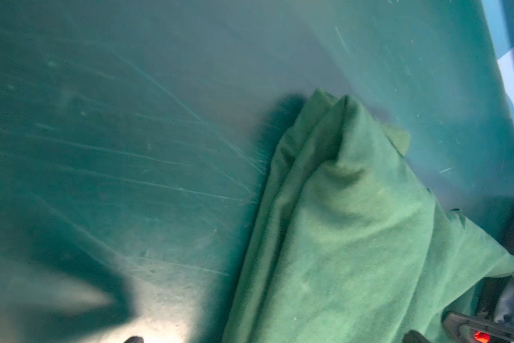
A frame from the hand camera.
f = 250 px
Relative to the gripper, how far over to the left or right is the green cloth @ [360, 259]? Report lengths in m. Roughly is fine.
Right: 0.05 m.

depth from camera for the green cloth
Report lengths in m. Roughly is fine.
0.14 m.

